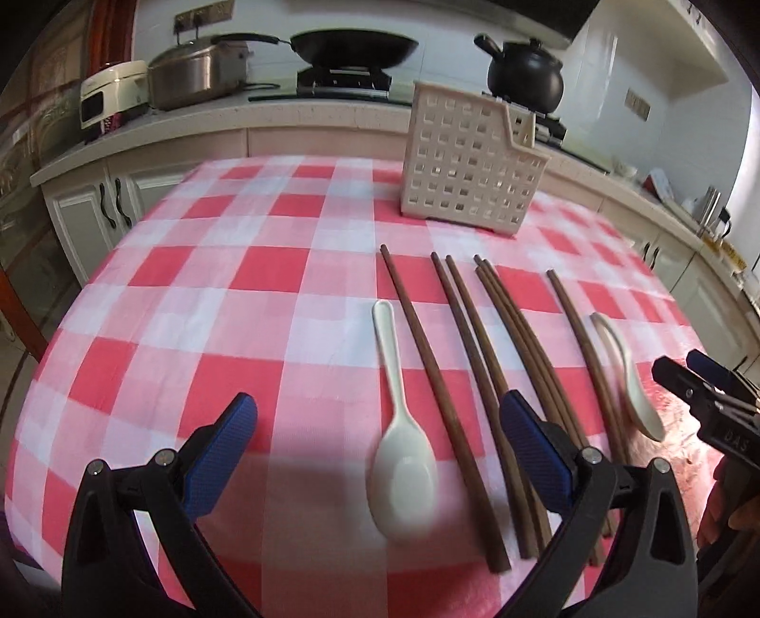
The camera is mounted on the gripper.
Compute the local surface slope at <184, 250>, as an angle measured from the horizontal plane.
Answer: 0 deg.
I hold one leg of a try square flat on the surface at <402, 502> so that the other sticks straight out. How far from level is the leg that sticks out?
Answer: 76 deg.
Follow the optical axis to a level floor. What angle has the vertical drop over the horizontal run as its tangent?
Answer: 45 deg.
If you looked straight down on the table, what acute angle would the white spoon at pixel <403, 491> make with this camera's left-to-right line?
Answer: 90 deg.
